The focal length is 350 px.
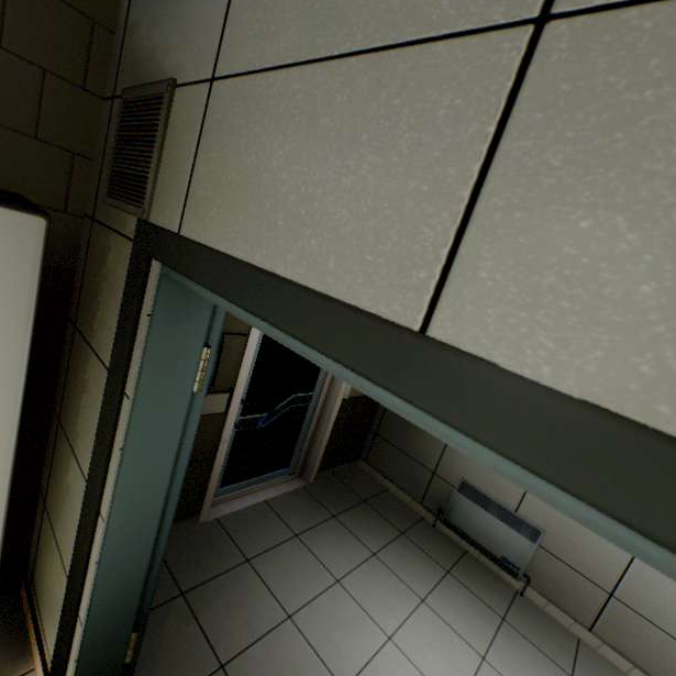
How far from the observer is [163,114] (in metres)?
1.08

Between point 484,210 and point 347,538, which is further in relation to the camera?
point 347,538

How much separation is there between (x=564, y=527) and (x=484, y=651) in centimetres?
121

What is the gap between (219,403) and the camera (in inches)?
96.8

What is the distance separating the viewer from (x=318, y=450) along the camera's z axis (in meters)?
3.67

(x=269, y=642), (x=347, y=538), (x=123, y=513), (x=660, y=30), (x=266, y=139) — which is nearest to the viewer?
(x=660, y=30)

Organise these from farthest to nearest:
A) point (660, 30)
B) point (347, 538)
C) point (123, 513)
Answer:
point (347, 538) → point (123, 513) → point (660, 30)

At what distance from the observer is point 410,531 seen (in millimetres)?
3513

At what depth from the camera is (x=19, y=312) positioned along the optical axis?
1058 millimetres

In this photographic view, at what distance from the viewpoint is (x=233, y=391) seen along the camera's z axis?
253 cm

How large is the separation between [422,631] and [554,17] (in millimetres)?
3259

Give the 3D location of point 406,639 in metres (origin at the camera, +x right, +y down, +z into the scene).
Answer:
(0.47, 2.08, 2.40)

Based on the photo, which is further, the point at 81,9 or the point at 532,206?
the point at 81,9

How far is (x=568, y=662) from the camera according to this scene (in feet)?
8.67

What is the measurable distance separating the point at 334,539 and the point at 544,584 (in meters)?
1.90

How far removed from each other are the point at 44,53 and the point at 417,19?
157 centimetres

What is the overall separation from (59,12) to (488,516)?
168 inches

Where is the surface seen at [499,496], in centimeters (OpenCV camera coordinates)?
(155, 152, 337)

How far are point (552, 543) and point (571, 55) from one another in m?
3.78

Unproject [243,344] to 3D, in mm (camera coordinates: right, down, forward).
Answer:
(-670, 47, 2487)

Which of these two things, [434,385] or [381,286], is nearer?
[434,385]

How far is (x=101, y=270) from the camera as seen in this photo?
1412 mm

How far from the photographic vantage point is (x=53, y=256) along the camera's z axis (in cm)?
156
